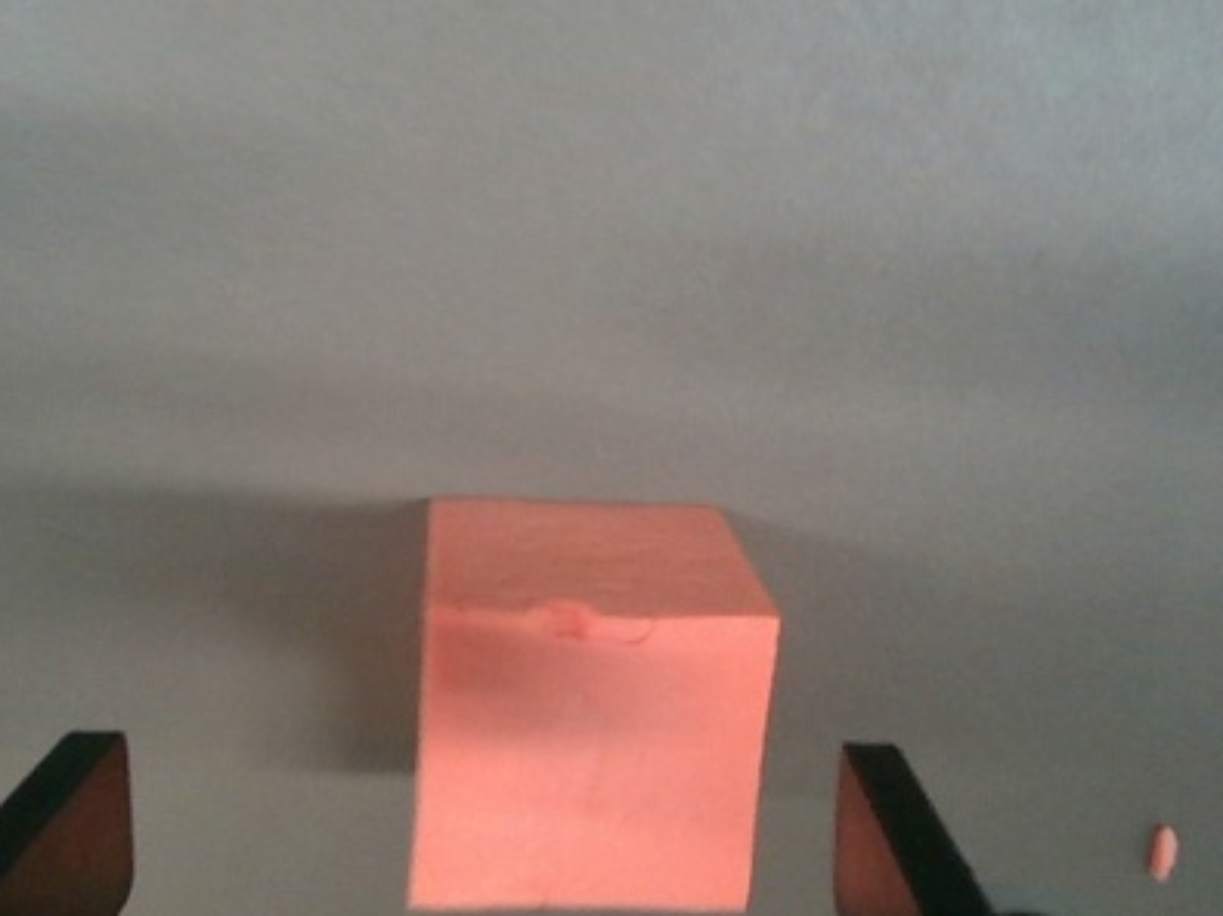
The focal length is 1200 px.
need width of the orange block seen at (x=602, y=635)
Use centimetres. About 5.9 cm
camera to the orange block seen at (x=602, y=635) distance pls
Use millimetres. About 204 mm
